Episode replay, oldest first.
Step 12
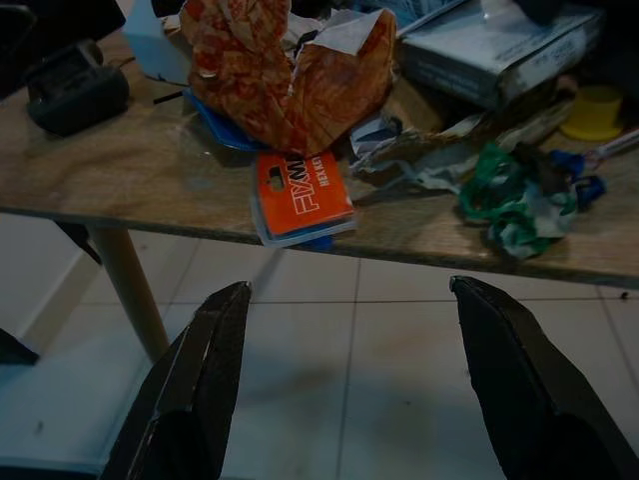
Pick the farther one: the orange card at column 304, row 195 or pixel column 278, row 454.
pixel column 278, row 454
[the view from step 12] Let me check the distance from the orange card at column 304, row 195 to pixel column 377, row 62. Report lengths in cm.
8.2
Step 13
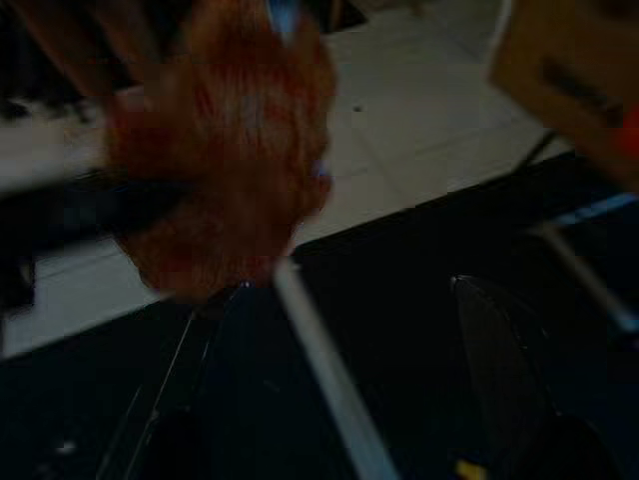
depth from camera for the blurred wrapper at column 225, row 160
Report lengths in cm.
18.3
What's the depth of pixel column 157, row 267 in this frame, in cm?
20.6
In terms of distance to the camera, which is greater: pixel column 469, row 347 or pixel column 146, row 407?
pixel column 469, row 347
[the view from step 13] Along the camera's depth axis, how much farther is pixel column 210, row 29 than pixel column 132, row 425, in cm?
10.4
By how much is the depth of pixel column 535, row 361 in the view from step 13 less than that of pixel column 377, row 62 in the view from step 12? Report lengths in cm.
14.6
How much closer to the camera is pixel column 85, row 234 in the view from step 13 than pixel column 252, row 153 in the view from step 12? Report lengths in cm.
12.6
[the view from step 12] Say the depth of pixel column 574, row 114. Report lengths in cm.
19.9
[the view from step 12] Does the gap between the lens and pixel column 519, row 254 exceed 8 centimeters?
Yep.
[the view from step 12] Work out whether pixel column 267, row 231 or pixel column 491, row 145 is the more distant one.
pixel column 267, row 231
